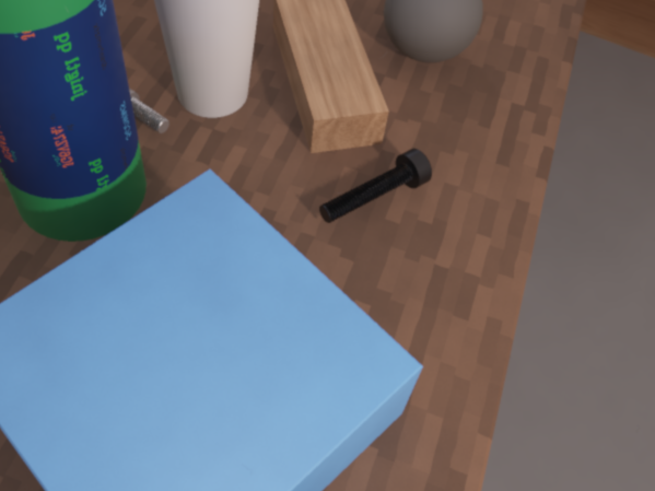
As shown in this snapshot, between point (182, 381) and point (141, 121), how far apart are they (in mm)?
215

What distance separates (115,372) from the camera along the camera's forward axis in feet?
1.020

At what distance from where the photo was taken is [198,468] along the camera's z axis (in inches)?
11.50

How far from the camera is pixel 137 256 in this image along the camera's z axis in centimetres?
34.3

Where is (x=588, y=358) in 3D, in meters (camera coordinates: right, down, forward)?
(0.387, 0.167, 1.112)

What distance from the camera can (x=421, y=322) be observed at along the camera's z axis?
0.403m

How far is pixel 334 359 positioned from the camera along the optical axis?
1.060ft

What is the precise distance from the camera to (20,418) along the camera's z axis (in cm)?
29.7

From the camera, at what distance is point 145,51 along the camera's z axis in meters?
0.503

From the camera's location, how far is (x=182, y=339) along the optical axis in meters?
0.322

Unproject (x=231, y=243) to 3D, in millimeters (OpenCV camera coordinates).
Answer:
(-46, -1, 352)

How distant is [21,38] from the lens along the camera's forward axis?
0.957 ft

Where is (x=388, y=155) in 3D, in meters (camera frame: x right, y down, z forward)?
(0.039, -0.057, 0.468)

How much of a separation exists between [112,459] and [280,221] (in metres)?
0.182
